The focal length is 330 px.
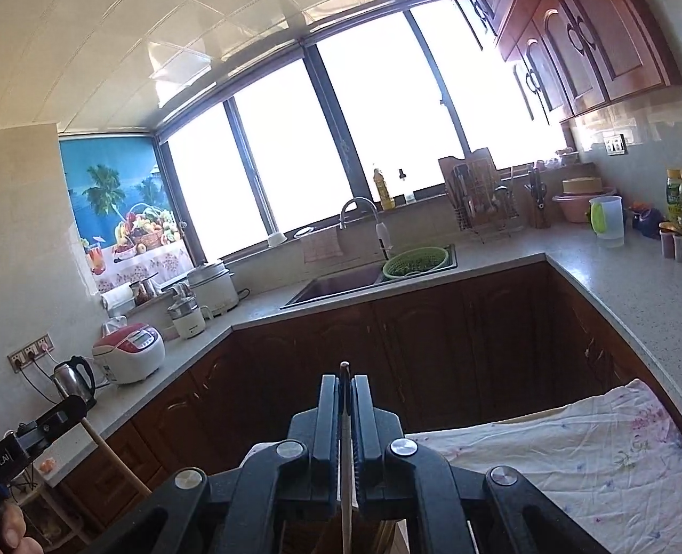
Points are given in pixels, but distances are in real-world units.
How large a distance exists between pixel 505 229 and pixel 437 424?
0.972m

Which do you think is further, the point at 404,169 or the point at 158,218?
the point at 158,218

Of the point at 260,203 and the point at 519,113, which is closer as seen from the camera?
the point at 519,113

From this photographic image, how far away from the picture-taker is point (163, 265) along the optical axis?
202.9 cm

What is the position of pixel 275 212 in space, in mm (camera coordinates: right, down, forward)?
(-431, -433, 2136)

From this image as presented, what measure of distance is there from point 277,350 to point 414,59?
5.859 ft

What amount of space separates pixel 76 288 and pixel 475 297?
185.2 cm

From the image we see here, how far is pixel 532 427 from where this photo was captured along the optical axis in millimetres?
413

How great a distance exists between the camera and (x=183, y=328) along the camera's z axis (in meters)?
1.541

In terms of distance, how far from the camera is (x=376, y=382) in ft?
4.595

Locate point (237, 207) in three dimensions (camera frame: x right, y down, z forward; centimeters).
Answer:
(-72.2, -49.6, 219.3)

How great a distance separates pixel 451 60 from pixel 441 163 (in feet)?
2.401

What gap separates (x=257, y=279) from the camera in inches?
81.94

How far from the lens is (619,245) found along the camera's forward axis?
0.811 metres

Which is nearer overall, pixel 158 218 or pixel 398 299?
pixel 398 299

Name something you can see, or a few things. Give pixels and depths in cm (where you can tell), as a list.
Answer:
- metal chopstick [345,510]
- flowered white cloth [600,467]
- wooden chopstick [130,473]
- rice cooker [131,353]: 105.7 cm

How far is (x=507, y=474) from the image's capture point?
6.0cm

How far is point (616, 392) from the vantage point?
0.376 m
